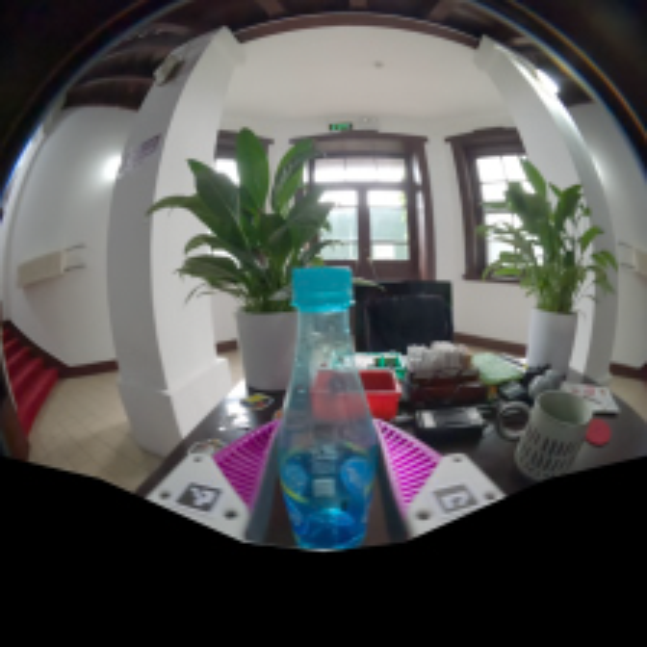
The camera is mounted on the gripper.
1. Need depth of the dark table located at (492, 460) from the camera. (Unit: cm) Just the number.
22.6
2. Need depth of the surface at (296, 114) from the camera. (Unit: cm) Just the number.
264.8
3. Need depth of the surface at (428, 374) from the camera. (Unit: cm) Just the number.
43.5
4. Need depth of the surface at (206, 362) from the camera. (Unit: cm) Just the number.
137.3
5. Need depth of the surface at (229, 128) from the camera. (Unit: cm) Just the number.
270.9
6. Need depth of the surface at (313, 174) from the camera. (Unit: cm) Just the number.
336.0
